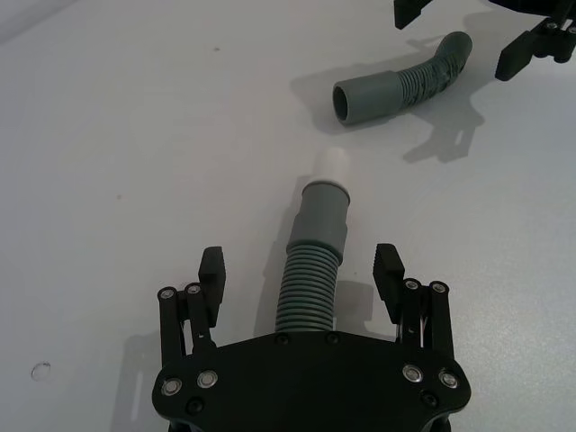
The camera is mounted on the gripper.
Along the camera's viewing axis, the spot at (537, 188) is 22.2 cm out.
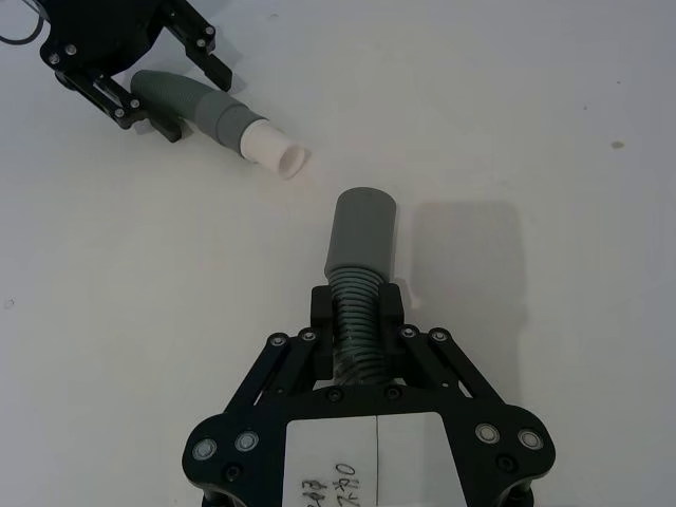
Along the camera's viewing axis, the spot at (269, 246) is 20.2 cm out.
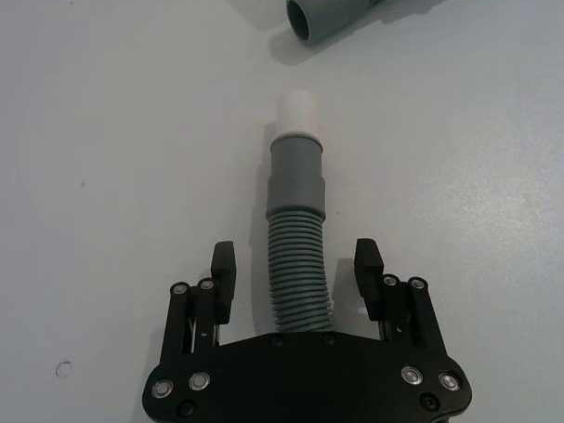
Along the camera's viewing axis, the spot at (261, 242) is 16.8 cm out.
